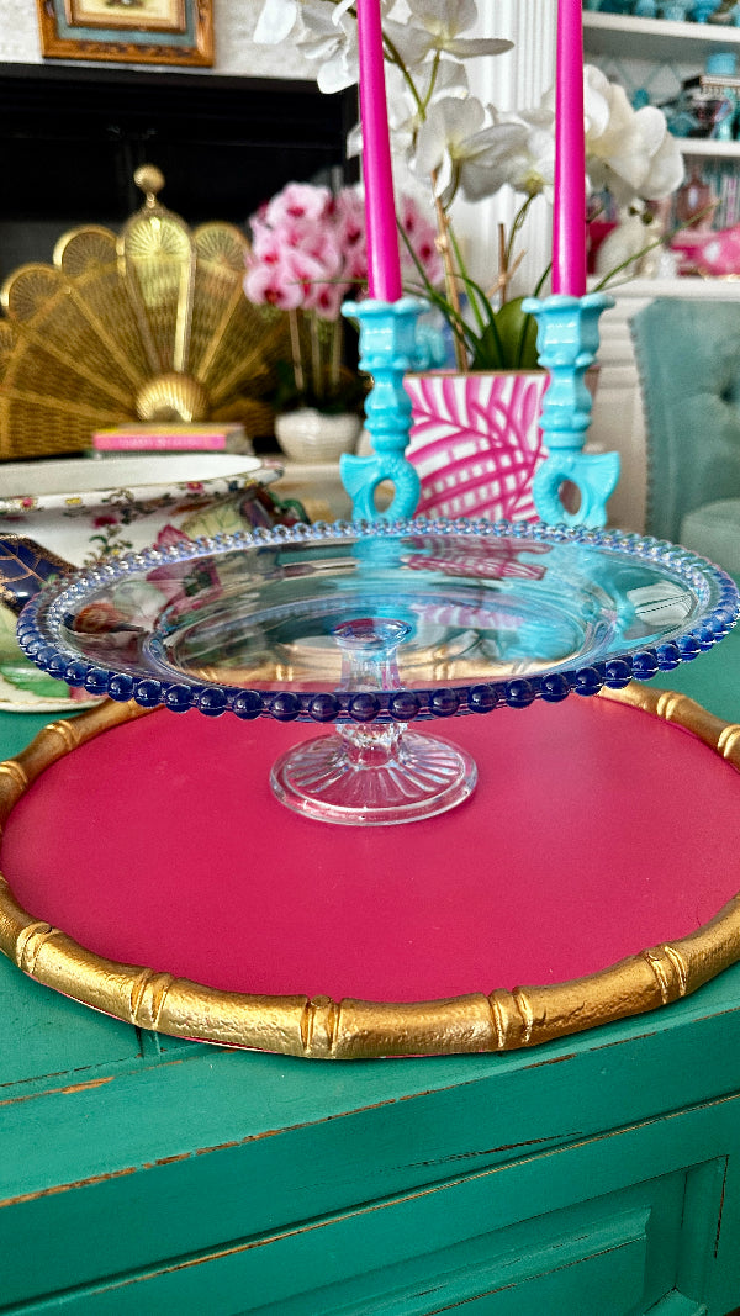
The longest measurement of the white ceramic vase is around 110 mm.
Measured across, the white orchid flower at (x=625, y=142) comes to 82 mm.
To fit around the pink and white patterned planter, the fingers should spread 122 mm.
Measured end to end, the white orchid flower at (x=625, y=142) is approximately 130 mm.
